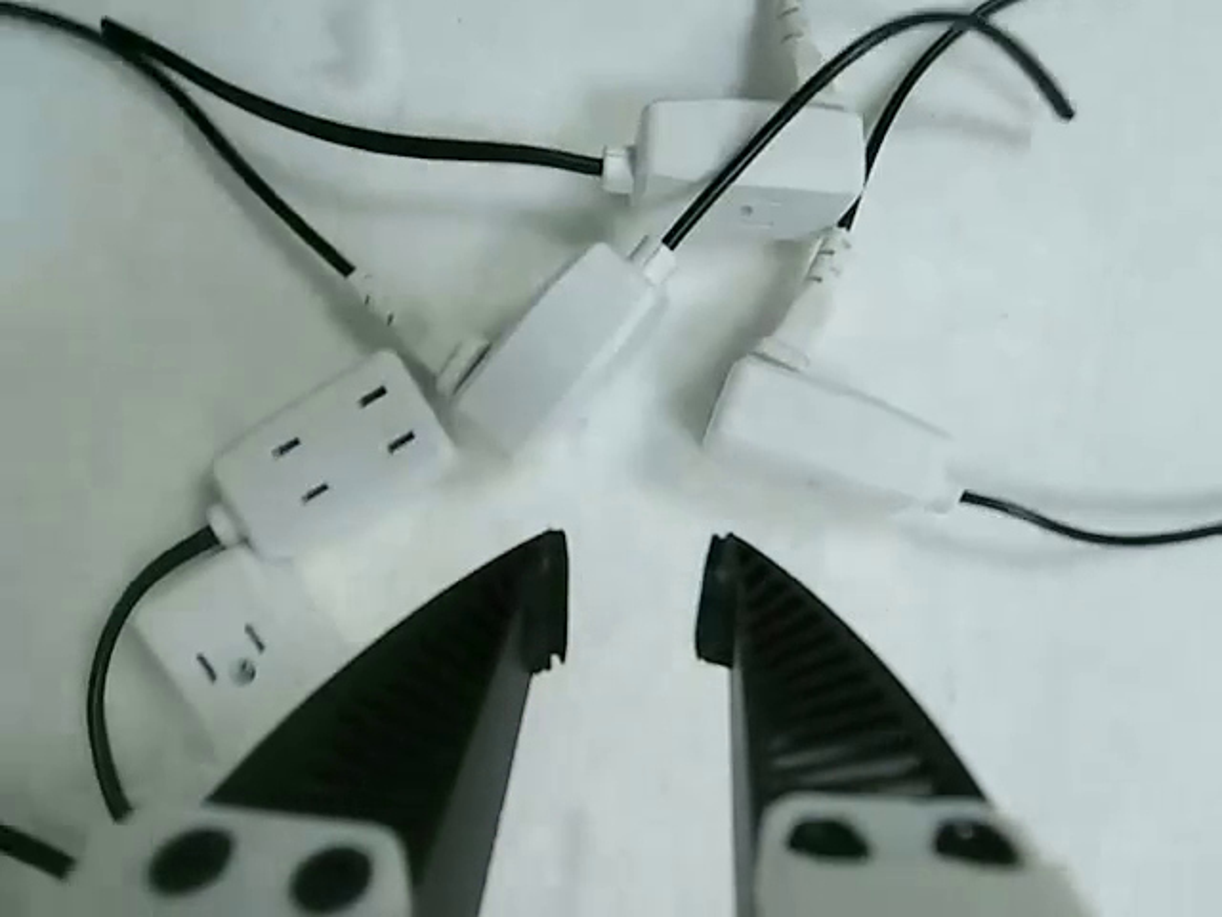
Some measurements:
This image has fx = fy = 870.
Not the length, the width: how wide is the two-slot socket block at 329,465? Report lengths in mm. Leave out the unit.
32

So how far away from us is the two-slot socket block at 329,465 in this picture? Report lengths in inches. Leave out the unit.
8.1

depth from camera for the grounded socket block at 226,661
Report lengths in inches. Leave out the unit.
7.4

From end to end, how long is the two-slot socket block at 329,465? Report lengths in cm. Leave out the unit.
5.2

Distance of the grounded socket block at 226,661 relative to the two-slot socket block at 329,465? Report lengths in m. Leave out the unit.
0.048

